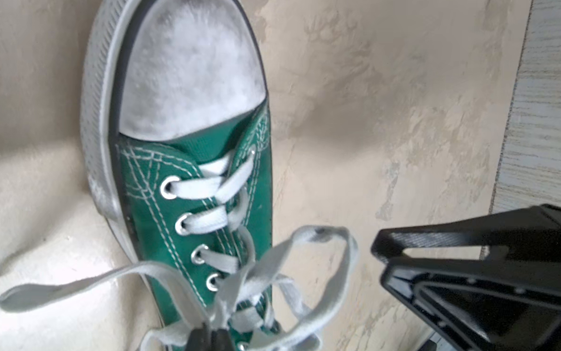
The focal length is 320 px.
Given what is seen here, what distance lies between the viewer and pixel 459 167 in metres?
0.45

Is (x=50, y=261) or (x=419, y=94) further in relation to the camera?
(x=419, y=94)

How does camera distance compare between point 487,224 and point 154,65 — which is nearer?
point 154,65

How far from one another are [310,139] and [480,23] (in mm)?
273

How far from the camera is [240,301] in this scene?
0.465ft

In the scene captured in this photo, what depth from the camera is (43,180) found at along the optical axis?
113mm

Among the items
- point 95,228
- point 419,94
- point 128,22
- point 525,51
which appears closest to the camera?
point 128,22

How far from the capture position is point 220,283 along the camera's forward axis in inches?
5.56

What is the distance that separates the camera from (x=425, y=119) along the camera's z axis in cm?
35.0

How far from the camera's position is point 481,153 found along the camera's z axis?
49.3cm

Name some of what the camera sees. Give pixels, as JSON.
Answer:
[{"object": "white lace", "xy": [75, 288]}]

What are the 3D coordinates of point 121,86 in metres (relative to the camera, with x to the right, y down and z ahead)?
(-0.053, -0.028, 0.096)

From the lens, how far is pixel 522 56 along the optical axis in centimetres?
55.5

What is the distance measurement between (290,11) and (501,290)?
0.532 feet

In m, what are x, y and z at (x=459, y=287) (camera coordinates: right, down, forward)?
(0.075, 0.046, 0.161)

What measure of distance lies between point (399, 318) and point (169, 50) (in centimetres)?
42.8

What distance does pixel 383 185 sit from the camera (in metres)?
0.32

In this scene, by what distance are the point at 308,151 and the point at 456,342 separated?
12.3cm
